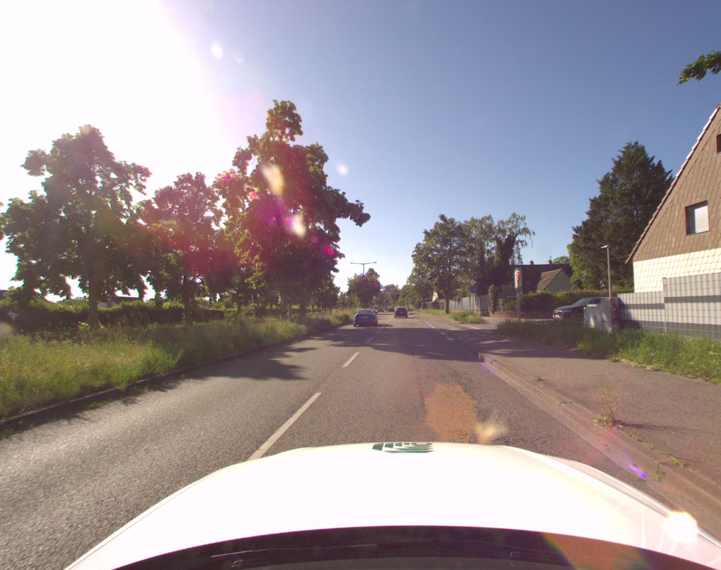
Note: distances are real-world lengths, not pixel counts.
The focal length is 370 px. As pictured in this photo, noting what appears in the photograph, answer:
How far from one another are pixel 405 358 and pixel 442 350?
2.16 metres

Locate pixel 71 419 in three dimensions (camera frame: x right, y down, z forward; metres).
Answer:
(-4.39, 2.05, 6.04)

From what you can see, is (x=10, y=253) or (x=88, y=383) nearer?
(x=88, y=383)

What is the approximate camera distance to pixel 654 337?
7.62m

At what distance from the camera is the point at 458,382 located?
7.11m

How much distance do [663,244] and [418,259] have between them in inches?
1078

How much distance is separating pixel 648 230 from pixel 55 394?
2008 centimetres

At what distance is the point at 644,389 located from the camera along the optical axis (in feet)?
16.4

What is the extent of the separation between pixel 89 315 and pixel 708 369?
1341 inches

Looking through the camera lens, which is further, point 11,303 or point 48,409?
point 11,303

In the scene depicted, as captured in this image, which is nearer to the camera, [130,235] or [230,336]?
[230,336]

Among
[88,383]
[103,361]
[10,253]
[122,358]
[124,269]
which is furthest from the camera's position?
[124,269]

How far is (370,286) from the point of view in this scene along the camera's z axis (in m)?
78.6

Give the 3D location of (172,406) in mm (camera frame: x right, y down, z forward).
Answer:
(-3100, 2034, 6432)

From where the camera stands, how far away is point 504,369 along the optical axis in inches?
302

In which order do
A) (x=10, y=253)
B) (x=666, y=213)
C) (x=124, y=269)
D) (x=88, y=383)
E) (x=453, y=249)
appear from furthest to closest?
(x=453, y=249)
(x=124, y=269)
(x=10, y=253)
(x=666, y=213)
(x=88, y=383)

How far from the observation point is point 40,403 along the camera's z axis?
609 centimetres

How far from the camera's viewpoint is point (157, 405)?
6.71 metres

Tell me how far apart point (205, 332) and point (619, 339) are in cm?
1270

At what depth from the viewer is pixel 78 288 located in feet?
95.3

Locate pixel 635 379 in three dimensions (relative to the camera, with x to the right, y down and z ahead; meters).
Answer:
(4.61, 1.56, 5.62)

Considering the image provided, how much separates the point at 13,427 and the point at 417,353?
30.3ft

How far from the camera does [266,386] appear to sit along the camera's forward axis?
7767 millimetres
